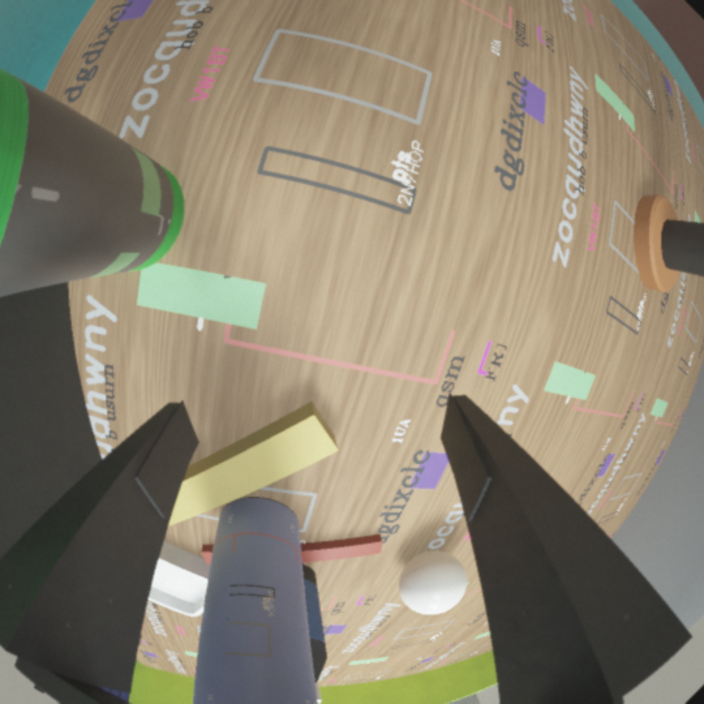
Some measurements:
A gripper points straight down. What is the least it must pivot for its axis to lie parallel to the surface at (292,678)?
0°
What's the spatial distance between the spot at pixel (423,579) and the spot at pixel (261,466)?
15.3 centimeters
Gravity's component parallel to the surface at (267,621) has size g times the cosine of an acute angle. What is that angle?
0°
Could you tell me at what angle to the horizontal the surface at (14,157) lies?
90°
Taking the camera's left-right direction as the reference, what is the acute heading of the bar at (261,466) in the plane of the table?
27°
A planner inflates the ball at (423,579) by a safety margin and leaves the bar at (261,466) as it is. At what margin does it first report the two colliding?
13.4 centimeters
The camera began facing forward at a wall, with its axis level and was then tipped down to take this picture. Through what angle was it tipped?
69°
